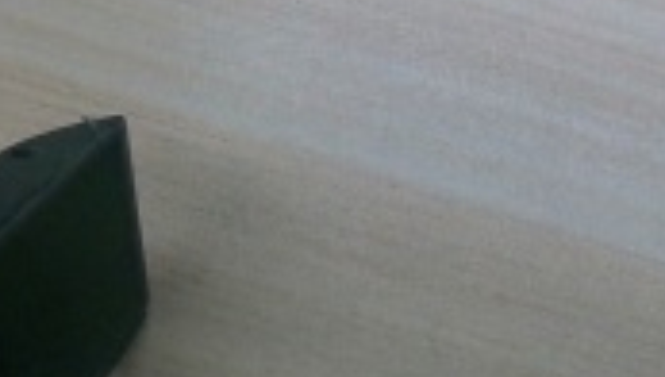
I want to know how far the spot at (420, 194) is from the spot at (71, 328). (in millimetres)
44 millimetres
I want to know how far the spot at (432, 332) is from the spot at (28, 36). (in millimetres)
69 millimetres
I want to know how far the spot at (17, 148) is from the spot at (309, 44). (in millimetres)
45 millimetres
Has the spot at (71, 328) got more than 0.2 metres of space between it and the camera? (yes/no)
no
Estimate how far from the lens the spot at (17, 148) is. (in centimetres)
8.2 centimetres
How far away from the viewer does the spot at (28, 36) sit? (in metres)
0.121 metres
